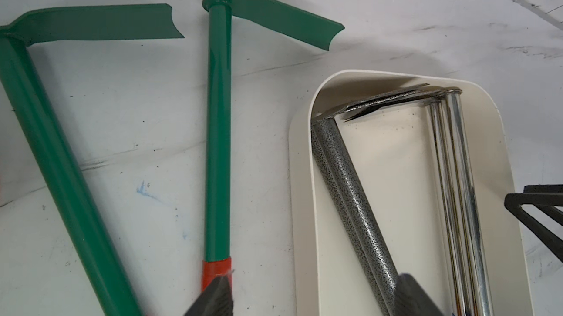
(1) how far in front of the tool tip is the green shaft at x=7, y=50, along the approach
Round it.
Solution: 15 cm
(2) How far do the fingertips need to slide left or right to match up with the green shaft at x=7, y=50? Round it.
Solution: left 21 cm
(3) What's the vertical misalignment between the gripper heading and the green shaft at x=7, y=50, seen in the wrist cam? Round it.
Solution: up 4 cm
